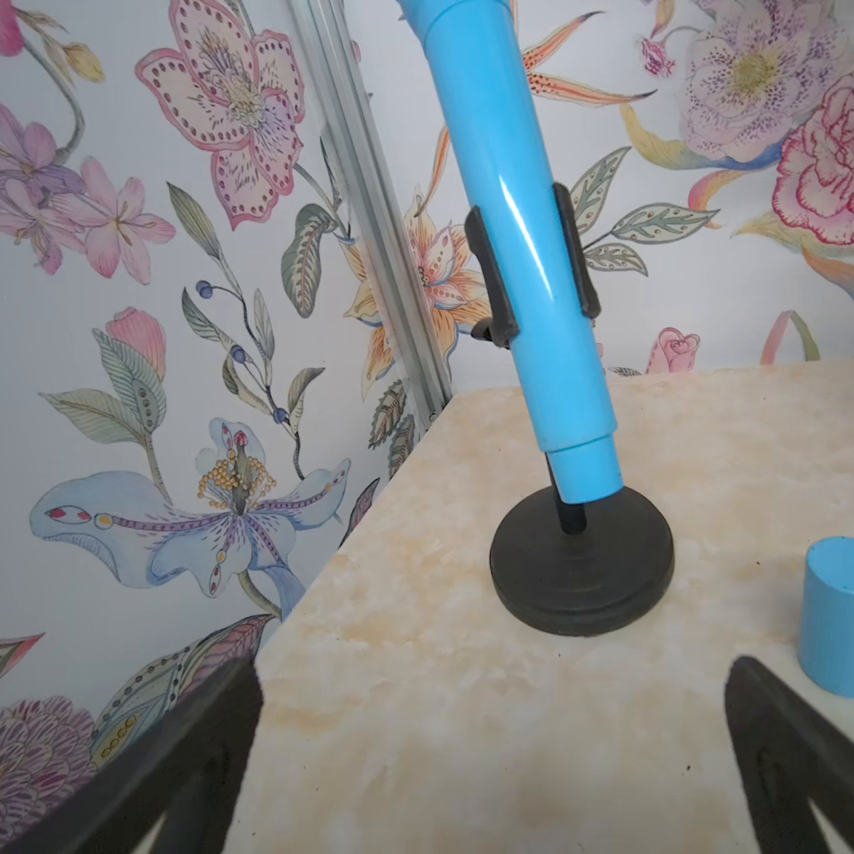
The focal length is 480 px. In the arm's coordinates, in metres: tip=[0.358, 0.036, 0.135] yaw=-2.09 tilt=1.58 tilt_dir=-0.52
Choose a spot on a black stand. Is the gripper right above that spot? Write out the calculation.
Black stand: pixel (581, 586)
Going straight down, the gripper lands: below the image
Offset right in the image ~ 0.022 m
Offset up in the image ~ 0.130 m
Image right, in the arm's axes = (cos(yaw), sin(yaw)) = (cos(-2.09), sin(-2.09)) = (-0.496, -0.868)
Image up, in the arm's axes = (-sin(yaw), cos(yaw)) = (0.868, -0.496)
Move = offset right * image right + offset up * image up = 0.022 * (-0.496, -0.868) + 0.130 * (0.868, -0.496) = (0.102, -0.084) m
New position = tip + move = (0.358, 0.036) + (0.102, -0.084) = (0.460, -0.048) m
Distance to move = sqrt(0.102**2 + (-0.084)**2) = 0.132 m
Lined up (within 0.02 m)? 0.132 >= 0.02, so no
